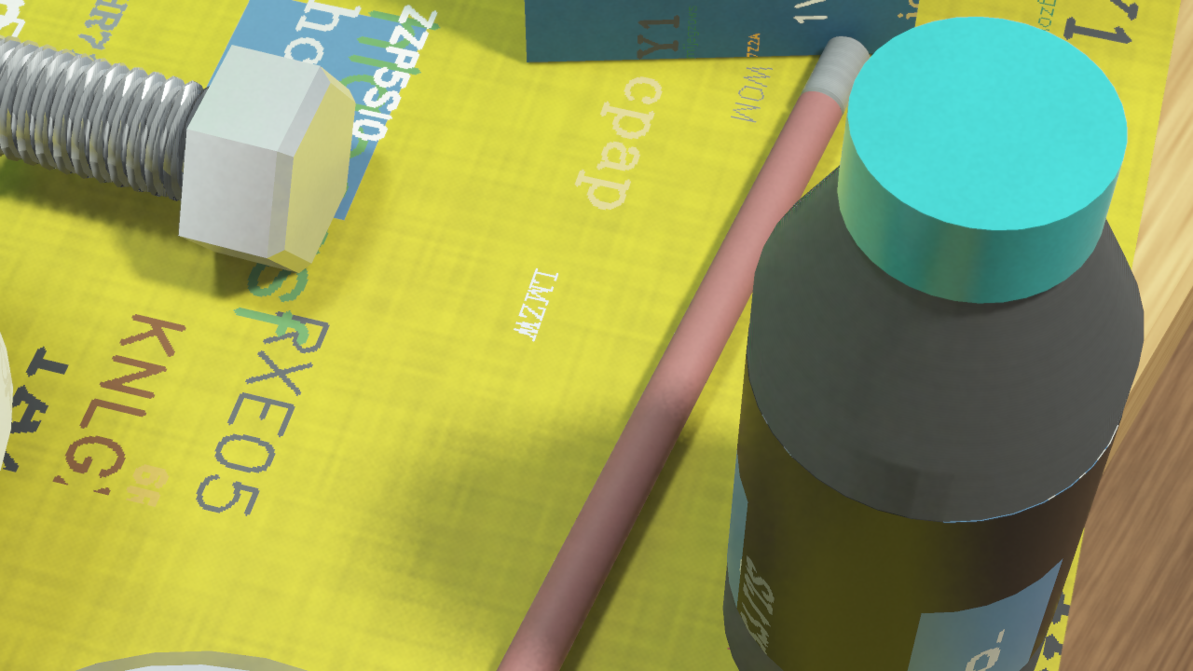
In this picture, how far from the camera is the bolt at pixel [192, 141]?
I'd estimate 35.5 centimetres.
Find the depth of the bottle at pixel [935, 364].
It's 25.8 centimetres away.
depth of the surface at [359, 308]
37.3 centimetres from the camera.
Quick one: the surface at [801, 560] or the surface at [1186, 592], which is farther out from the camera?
The surface at [1186, 592], I'd say.
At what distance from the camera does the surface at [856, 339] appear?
About 26.1 centimetres from the camera.
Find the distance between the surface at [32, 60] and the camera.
Looks like 37.0 centimetres.
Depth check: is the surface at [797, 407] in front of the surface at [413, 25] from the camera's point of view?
yes
